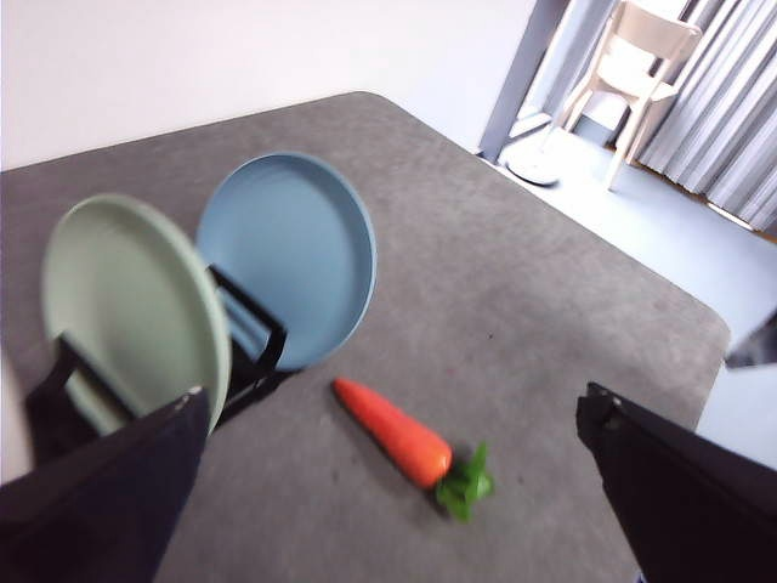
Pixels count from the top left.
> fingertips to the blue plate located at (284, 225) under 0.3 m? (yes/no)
No.
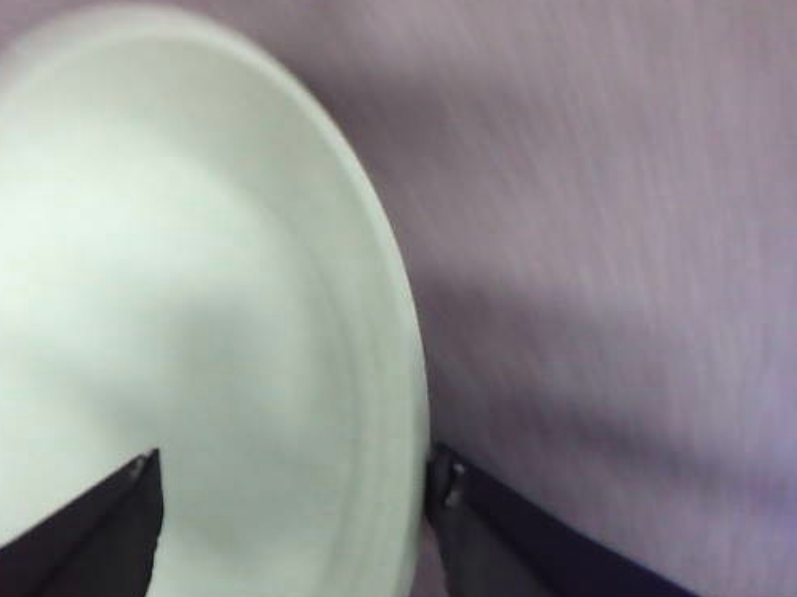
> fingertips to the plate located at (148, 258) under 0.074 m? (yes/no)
No.
